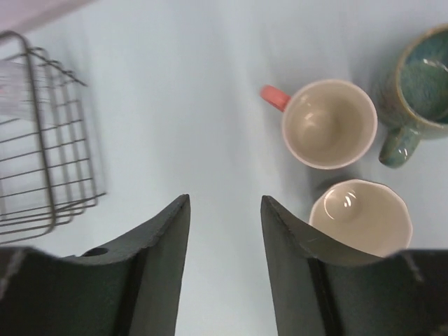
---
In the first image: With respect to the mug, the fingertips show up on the left side of the frame.
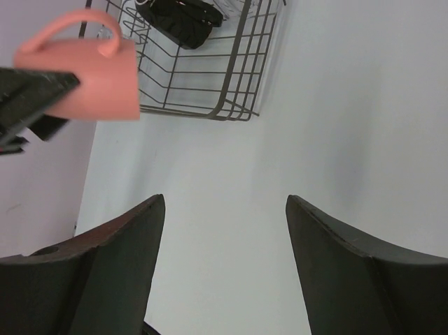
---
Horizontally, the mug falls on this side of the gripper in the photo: left
